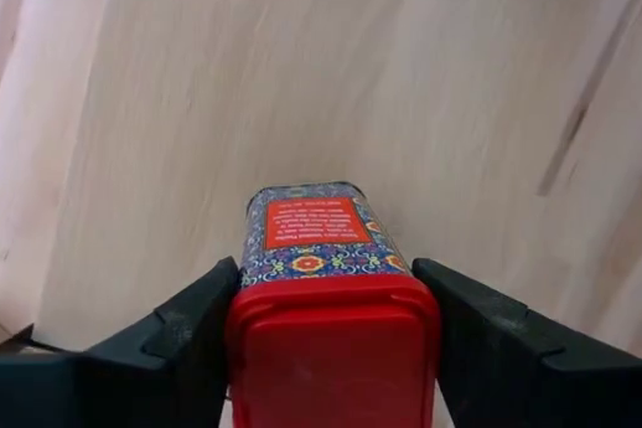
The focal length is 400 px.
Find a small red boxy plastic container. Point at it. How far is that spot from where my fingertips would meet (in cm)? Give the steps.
Where the fingertips would meet: pixel (331, 278), depth: about 11.0 cm
Small red boxy plastic container: pixel (334, 328), depth: about 7.9 cm
Forward = object depth - fingertip depth = 7.9 - 11.0 = -3.1 cm
Right of the fingertips: about -0.2 cm
Down from the fingertips: about 0.4 cm
Total distance = sqrt(forward^2 + right^2 + down^2) = sqrt((-3.1)^2 + (-0.2)^2 + 0.4^2) = 3.1 cm
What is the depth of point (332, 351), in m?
0.080
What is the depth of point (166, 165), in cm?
17.1
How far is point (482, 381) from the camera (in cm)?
7.2
